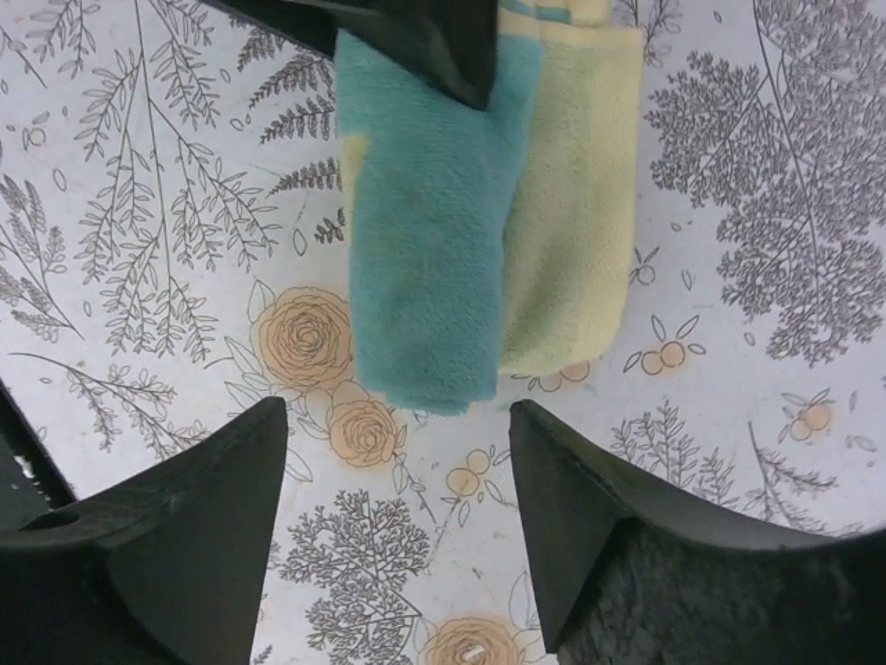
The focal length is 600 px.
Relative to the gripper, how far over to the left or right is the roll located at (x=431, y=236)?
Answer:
Right by 0.9 cm
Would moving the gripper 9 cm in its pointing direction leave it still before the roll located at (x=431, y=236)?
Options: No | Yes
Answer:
No
